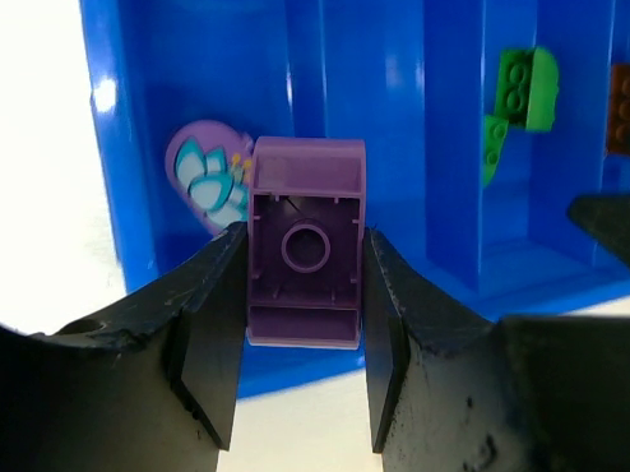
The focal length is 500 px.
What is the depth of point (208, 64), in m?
0.26
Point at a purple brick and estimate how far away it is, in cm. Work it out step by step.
Pixel: (306, 206)
Opposite edges: (301, 344), (309, 139)
Apparent span = √((309 − 301)² + (344 − 139)²) = 205 px
True span ≈ 5.9 cm
Depth = focal length × true span ÷ apparent span = 500 × 5.9 ÷ 205 = 14.4 cm
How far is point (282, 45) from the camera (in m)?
0.27
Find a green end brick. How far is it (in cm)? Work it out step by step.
Pixel: (527, 72)
Opposite edges: (523, 126), (531, 50)
Apparent span = √((531 − 523)² + (126 − 50)²) = 76 px
True span ≈ 4.5 cm
Depth = focal length × true span ÷ apparent span = 500 × 4.5 ÷ 76 = 29.6 cm
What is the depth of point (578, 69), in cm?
28.8
